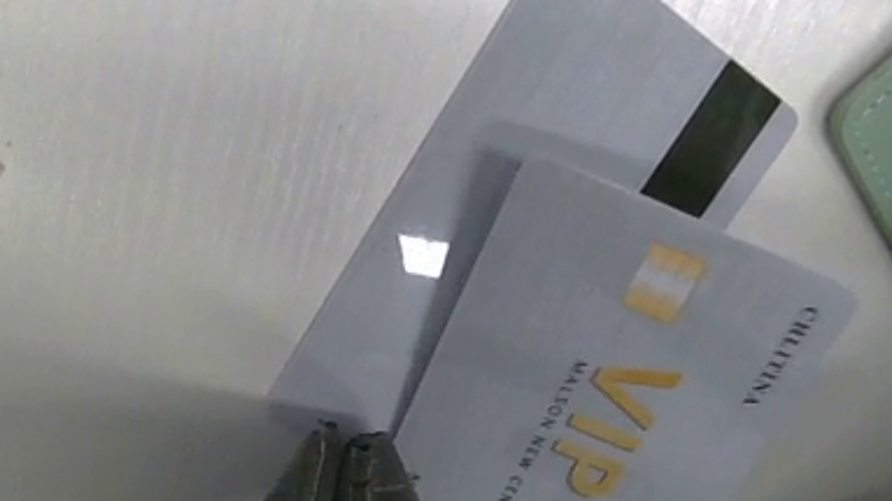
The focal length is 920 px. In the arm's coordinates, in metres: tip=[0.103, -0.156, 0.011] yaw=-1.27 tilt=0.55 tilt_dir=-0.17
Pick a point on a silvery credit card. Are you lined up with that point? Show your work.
Silvery credit card: pixel (625, 355)
Spot straight below the gripper: (353, 447)
Error right in the picture ≈ 0.041 m
Error up in the picture ≈ 0.017 m
Picture right, in the arm's axes = (cos(yaw), sin(yaw)) = (cos(-1.27), sin(-1.27)) = (0.296, -0.955)
Picture up, in the arm's axes = (-sin(yaw), cos(yaw)) = (0.955, 0.296)
Move = error right × picture right + error up × picture up = 0.041 × (0.296, -0.955) + 0.017 × (0.955, 0.296) = (0.028, -0.034) m
Target = tip + move = (0.103, -0.156) + (0.028, -0.034) = (0.131, -0.190) m
Length of the move = √(0.028² + (-0.034)²) = 0.044 m
Lined up (within 0.02 m)? 0.044 ≥ 0.02, so no
